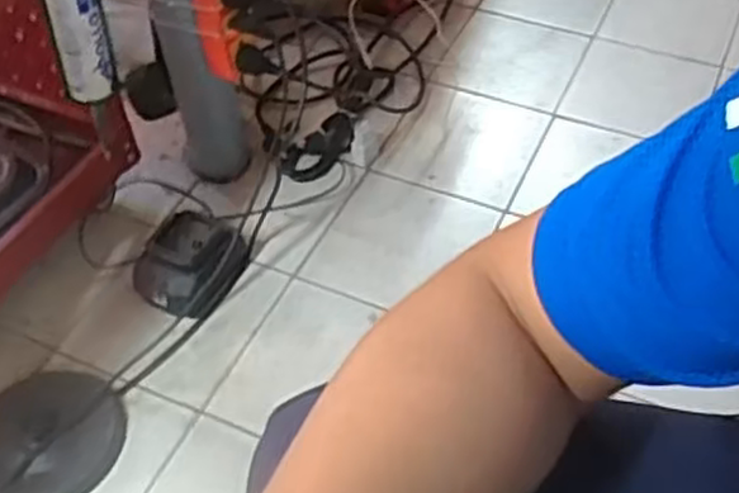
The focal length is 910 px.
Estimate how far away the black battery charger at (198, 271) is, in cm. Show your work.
Edge pixels: (221, 220), (161, 310)
Actual size ~ 12.9 cm
Size in pixels = sqrt((221 - 161)**2 + (310 - 220)**2) = 108 px
Distance = focal length * actual size / size in pixels = 910 * 12.9 / 108 = 108.7 cm
